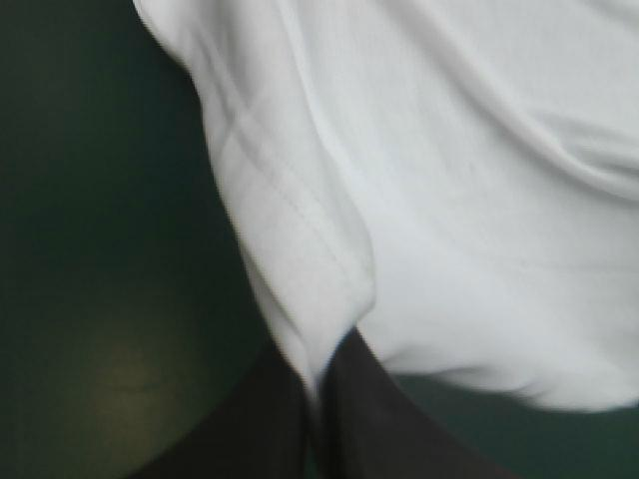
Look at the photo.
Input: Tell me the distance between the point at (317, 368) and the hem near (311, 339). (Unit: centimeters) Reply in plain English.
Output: A straight line from the point at (317, 368) to the hem near (311, 339) would be 0.6 cm long.
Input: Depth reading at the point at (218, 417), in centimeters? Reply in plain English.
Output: The point at (218, 417) appears at a camera distance of 7.4 cm.
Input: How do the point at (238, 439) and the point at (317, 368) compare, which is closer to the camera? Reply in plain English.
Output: For the point at (238, 439) versus the point at (317, 368), closer to the camera is the point at (238, 439).
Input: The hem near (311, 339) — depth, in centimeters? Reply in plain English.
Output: The hem near (311, 339) is at a depth of 10.1 cm.
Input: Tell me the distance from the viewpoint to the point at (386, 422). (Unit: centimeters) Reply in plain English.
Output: The point at (386, 422) is at a depth of 7.2 cm.
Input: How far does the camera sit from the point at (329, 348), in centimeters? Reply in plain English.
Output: Along the camera's viewing axis, the point at (329, 348) is 9.7 cm out.
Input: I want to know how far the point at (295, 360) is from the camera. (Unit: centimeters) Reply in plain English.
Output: The camera sees the point at (295, 360) at a depth of 9.1 cm.
